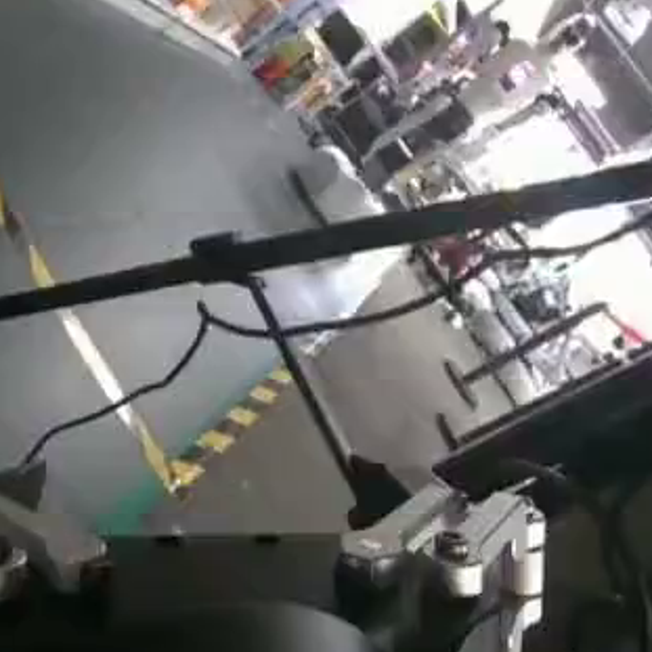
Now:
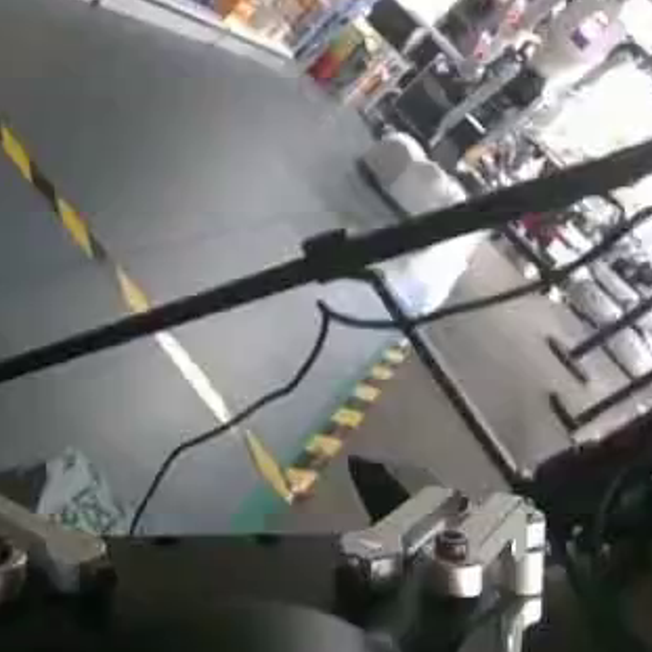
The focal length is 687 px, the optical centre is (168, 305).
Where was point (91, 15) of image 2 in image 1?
out of view
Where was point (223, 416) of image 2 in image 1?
[115, 401]
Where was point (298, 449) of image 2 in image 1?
[188, 442]
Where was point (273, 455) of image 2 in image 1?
[160, 446]
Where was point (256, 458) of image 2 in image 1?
[144, 446]
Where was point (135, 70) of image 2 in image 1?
[78, 45]
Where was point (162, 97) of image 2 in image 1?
[102, 76]
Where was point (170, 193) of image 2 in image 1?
[96, 174]
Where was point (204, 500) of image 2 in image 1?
[85, 482]
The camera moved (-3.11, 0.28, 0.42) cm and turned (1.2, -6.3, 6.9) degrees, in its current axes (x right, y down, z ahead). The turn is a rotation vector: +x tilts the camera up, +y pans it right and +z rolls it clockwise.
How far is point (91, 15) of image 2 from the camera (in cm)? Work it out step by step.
Match in image 1: out of view, so can't triangulate
Estimated depth ≈ 213.2 cm
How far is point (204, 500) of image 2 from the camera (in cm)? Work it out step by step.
Match in image 1: (85, 482)
Lens distortion: small
Corrected for the turn = (85, 482) rotated by (-1.2, 6.3, -6.9) degrees = (183, 501)
Disparity in x = 183 - 204 = -21 px
Pixels from centre = 183 - 168 = 15 px
Depth = (focal length · move right - pixels from centre · move ahead) / disparity = (687 · (-3.11) - 15 · 0.42) / (-21) = (-2136.57 - 6.3) / (-21) = -2142.87 / (-21) = 102.0 cm
